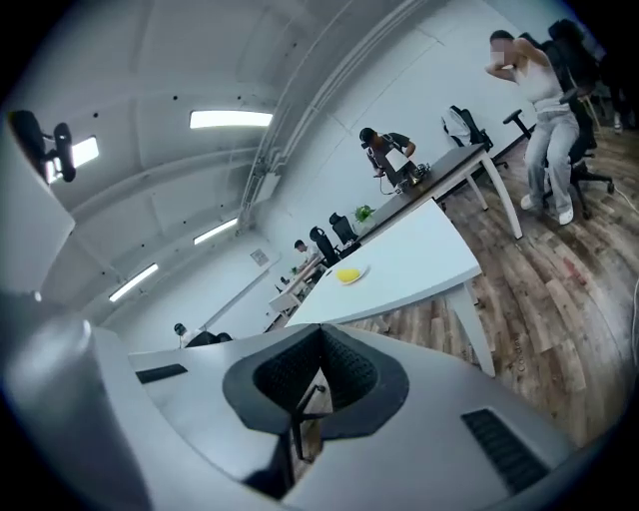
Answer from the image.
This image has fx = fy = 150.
From where the picture was taken, the corn cob at (348, 274) is about 0.64 metres away.
The image puts the surface at (323, 188) at a depth of 3.53 metres.
Relative to the camera, the surface at (256, 244) sits at a depth of 5.43 metres.
The surface at (422, 317) appears at a camera distance of 1.01 metres.
The distance separating the surface at (256, 244) and the corn cob at (348, 274) is roughly 5.41 metres.
The surface at (288, 119) has a depth from the camera of 2.63 metres.
